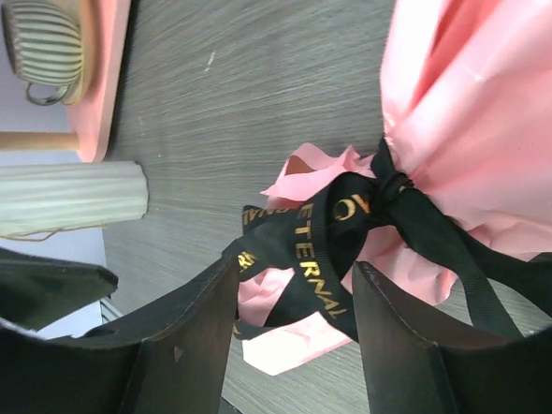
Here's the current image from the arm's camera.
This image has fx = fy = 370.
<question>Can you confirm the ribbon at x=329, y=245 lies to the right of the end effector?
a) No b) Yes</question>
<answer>b) Yes</answer>
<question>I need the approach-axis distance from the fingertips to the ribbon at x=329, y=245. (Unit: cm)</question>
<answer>1.2 cm</answer>
